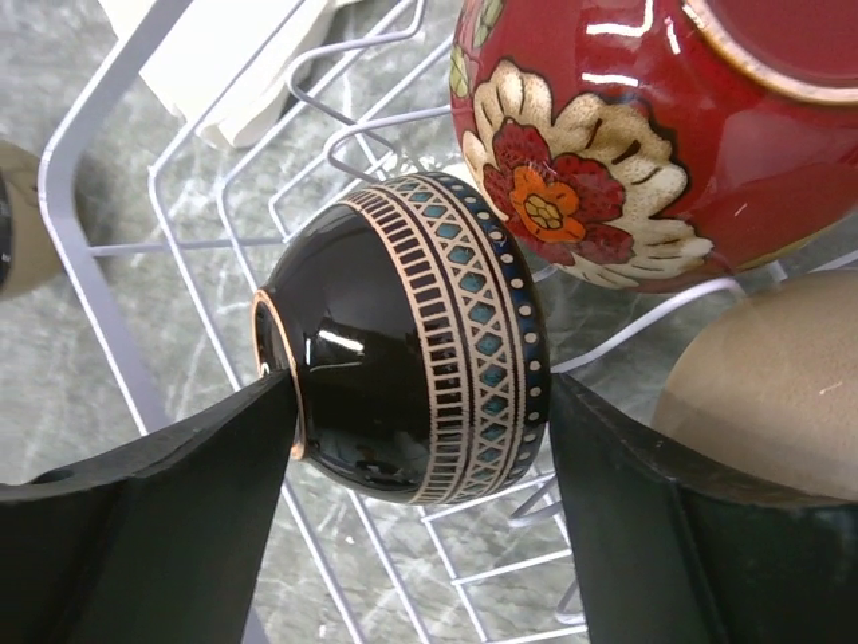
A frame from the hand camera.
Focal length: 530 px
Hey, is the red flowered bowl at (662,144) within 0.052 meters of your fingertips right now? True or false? False.
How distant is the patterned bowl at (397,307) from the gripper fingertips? Roughly 3.3 centimeters.
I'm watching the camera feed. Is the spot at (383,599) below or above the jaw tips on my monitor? Below.
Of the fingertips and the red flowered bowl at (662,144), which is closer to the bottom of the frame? The fingertips.
